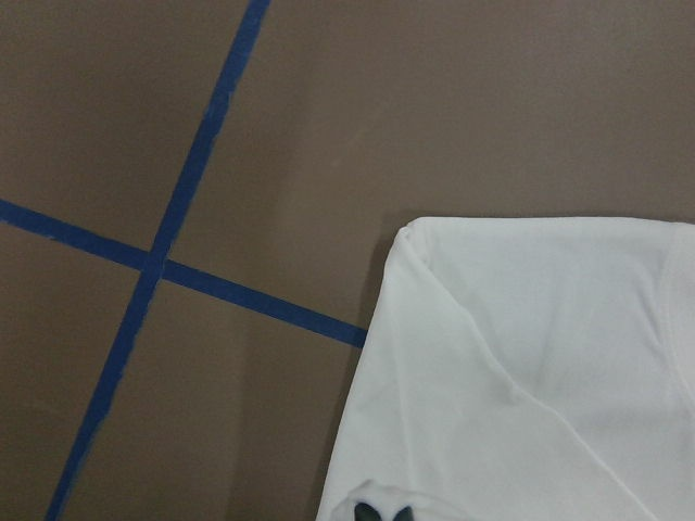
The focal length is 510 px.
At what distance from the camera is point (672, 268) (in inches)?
11.10

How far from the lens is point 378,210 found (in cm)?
26.5

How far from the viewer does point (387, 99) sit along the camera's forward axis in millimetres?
267

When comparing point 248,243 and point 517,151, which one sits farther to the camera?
point 517,151

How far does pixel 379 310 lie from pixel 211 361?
8.8cm

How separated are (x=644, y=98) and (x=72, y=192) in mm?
312

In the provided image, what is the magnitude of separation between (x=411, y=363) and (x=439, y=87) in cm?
14.7

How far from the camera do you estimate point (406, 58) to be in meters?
0.269

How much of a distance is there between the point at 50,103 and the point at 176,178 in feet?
0.225

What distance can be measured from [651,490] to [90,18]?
38.8cm

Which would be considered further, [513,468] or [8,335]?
[513,468]

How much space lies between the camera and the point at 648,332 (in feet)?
0.923

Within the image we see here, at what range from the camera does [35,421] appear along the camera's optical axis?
0.783 feet

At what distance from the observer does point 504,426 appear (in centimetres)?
26.4

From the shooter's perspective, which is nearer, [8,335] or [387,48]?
[8,335]

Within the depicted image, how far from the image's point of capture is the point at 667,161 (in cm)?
29.0

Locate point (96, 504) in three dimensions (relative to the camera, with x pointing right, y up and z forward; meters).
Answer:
(-0.121, -0.116, 0.242)

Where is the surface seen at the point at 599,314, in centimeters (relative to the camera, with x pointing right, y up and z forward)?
(13.7, -2.8, 27.4)

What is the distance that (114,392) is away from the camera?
0.244 metres

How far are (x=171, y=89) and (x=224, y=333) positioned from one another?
124 millimetres

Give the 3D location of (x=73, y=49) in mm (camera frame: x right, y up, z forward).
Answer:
(-134, 104, 245)
